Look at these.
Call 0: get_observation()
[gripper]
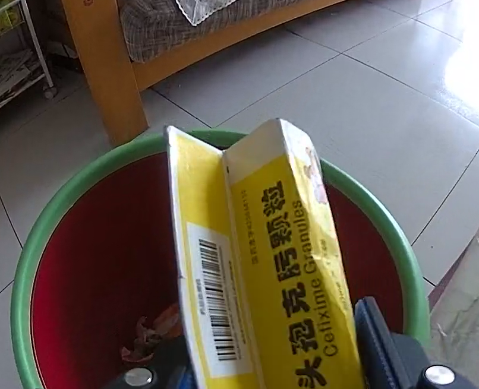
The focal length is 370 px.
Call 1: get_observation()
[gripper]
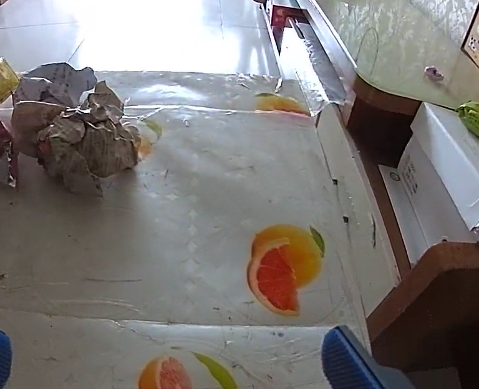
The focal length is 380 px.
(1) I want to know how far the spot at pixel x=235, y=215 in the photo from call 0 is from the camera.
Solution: 12 centimeters
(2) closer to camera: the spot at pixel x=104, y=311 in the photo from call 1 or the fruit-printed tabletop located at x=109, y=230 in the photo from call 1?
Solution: the spot at pixel x=104, y=311 in the photo from call 1
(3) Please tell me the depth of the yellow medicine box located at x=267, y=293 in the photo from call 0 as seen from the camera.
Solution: 11 centimeters
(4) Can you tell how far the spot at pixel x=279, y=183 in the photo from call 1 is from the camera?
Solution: 31 centimeters
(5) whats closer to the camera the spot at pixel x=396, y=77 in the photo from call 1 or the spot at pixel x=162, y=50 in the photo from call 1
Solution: the spot at pixel x=396, y=77 in the photo from call 1
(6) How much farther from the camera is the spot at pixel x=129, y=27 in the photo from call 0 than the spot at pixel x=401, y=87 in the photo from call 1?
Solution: 19 centimeters
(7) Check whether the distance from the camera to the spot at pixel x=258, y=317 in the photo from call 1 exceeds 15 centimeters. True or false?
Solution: true
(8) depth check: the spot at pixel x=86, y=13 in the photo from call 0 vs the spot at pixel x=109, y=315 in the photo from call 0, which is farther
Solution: the spot at pixel x=86, y=13 in the photo from call 0
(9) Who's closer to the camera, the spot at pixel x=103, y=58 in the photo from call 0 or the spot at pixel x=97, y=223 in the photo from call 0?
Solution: the spot at pixel x=97, y=223 in the photo from call 0
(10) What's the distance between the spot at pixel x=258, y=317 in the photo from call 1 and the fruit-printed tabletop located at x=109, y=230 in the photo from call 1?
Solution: 12 centimeters
